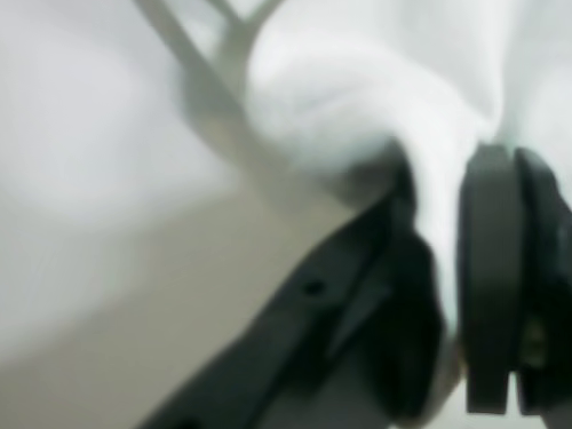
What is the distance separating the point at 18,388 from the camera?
137 millimetres

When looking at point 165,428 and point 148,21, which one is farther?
point 148,21

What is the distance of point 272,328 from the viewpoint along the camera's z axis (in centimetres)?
8.0

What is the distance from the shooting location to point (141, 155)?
0.13 metres

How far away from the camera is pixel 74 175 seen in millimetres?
136

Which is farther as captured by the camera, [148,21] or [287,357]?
[148,21]

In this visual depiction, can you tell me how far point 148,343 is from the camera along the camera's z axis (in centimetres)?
13.1

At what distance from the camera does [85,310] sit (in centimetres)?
13.4

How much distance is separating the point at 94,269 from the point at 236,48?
0.165 feet

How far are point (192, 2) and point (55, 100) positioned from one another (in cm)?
3.2

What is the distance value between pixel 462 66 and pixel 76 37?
0.07m

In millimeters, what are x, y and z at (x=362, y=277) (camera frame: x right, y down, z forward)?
(11, 9, 90)

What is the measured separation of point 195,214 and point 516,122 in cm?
6.4

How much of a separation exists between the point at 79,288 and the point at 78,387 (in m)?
0.02

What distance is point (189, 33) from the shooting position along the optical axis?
13.1cm

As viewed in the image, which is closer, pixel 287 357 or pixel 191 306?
pixel 287 357

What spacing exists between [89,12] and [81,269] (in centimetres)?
5.0

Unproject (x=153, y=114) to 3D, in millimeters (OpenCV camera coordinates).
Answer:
(-24, -19, 133)

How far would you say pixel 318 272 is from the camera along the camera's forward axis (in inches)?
3.54

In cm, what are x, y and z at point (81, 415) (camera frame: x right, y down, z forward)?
(-3.7, 3.9, 13.4)

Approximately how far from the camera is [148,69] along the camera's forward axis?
13.4cm
